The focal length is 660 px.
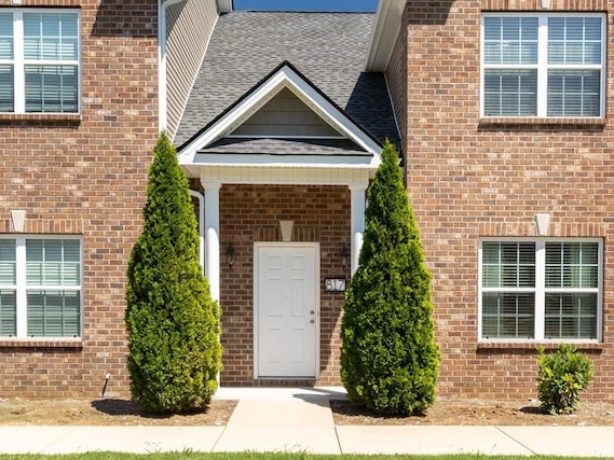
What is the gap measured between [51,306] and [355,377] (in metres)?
4.71

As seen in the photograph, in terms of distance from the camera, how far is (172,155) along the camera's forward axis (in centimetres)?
867

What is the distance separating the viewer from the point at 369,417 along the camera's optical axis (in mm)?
8656

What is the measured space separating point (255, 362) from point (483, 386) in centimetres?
371

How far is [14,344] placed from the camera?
9.72 meters

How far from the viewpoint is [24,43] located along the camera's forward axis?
981 cm

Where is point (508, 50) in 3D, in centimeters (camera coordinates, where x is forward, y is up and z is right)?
(1001, 272, 305)

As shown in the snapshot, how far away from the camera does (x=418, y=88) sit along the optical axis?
1001 cm

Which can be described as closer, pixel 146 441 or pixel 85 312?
pixel 146 441

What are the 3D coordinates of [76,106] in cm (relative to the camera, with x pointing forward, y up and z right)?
(989, 187, -349)

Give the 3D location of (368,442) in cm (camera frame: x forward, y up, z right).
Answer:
(743, -239, 69)

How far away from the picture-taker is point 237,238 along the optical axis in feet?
36.4

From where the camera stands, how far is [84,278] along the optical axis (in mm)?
9796

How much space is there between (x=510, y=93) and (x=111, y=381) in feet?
24.4

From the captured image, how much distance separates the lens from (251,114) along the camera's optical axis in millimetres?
9940

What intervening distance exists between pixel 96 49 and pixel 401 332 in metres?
6.09

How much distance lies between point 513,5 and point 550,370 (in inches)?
211

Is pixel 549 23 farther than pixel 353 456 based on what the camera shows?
Yes

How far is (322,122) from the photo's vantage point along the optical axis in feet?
32.9

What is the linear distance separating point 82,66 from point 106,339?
4.12m

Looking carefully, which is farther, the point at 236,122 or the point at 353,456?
the point at 236,122
